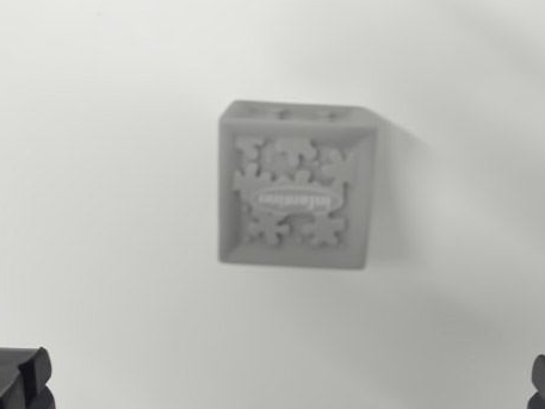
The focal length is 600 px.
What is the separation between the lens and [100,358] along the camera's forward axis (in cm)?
28.4

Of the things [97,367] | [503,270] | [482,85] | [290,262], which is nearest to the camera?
[290,262]

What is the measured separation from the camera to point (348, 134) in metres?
0.207

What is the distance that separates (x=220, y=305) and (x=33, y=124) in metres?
0.110

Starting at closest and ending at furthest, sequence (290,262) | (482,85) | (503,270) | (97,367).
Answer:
1. (290,262)
2. (482,85)
3. (503,270)
4. (97,367)

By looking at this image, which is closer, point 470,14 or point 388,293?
point 470,14

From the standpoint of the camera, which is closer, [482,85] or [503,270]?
[482,85]

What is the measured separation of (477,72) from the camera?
24.2 cm

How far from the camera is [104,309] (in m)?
0.278

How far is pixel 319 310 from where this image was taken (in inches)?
10.77

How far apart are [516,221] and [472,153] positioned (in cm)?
3.7

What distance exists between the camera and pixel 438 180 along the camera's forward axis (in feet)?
0.837

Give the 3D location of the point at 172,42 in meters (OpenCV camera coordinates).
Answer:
(-0.040, -0.065, 0.245)

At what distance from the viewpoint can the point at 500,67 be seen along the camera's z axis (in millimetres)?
241

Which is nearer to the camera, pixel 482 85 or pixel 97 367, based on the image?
pixel 482 85

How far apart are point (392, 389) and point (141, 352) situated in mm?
119

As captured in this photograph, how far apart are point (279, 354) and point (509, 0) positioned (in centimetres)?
18.0

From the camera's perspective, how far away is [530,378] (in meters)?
0.278

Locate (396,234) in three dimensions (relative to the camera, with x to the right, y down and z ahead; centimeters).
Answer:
(5.4, 1.3, 26.2)

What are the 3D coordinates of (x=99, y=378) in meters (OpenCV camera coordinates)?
(-0.080, 0.081, 0.287)

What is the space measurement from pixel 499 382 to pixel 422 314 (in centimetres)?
5.1

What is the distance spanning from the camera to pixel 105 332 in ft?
0.920

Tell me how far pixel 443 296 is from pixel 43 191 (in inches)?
7.10
